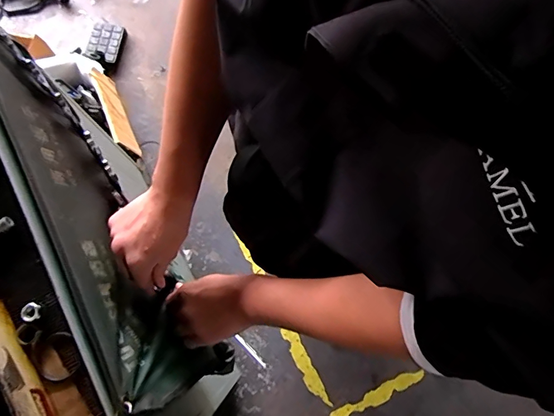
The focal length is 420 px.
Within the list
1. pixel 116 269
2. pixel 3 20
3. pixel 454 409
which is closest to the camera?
pixel 116 269

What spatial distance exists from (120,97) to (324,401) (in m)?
1.241

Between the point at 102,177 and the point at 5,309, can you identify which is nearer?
the point at 5,309

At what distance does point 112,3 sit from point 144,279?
5.106ft

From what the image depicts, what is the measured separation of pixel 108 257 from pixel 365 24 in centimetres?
43.8

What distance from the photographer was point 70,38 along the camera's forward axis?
5.398 feet

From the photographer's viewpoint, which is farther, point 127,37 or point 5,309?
point 127,37

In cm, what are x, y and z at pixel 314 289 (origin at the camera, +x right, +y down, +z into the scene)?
(3.7, 8.1, 42.0)

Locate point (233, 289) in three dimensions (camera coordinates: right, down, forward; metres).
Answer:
(-0.053, 0.098, 0.508)

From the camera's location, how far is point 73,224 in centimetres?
48.3

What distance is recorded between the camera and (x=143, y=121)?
1529mm

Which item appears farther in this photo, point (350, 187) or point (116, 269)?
point (116, 269)

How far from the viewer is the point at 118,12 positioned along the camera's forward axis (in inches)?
64.81

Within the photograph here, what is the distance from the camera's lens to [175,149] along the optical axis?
44.5cm

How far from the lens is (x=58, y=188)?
49.8cm

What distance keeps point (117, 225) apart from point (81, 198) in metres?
0.088

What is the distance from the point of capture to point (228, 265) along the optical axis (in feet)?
4.746

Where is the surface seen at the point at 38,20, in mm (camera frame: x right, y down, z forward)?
(-941, -738, 1669)

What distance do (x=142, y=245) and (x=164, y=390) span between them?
0.159 meters

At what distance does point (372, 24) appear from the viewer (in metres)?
0.157

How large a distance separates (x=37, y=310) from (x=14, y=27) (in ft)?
5.401

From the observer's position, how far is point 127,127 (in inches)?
55.79

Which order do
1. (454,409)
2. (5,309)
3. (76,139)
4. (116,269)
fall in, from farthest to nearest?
(454,409) > (76,139) > (116,269) > (5,309)
